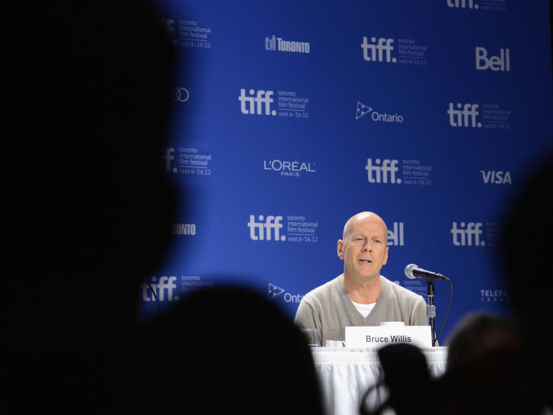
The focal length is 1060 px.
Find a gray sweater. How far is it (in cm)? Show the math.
Location: (343, 312)
Edges: (295, 315), (426, 304)
Apparent size = √((426 − 295)² + (315 − 304)²) = 131 px
Real size ≈ 51.6 cm
Depth = focal length × real size ÷ apparent size = 1060 × 51.6 ÷ 131 = 417.5 cm
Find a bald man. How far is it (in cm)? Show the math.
Location: (360, 286)
Edges: (325, 344), (385, 223)
Apparent size = √((385 − 325)² + (344 − 223)²) = 135 px
Real size ≈ 53.3 cm
Depth = focal length × real size ÷ apparent size = 1060 × 53.3 ÷ 135 = 418.5 cm
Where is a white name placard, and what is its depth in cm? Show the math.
Location: (387, 336)
Edges: (345, 336), (431, 335)
Apparent size = √((431 − 345)² + (336 − 335)²) = 86 px
Real size ≈ 27.2 cm
Depth = focal length × real size ÷ apparent size = 1060 × 27.2 ÷ 86 = 335.3 cm
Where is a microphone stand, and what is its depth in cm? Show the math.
Location: (431, 308)
Edges: (429, 280), (433, 345)
Apparent size = √((433 − 429)² + (345 − 280)²) = 65 px
Real size ≈ 23.0 cm
Depth = focal length × real size ÷ apparent size = 1060 × 23.0 ÷ 65 = 375.1 cm
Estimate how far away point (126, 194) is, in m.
1.54
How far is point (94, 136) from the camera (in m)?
1.53
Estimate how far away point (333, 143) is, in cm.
475.8
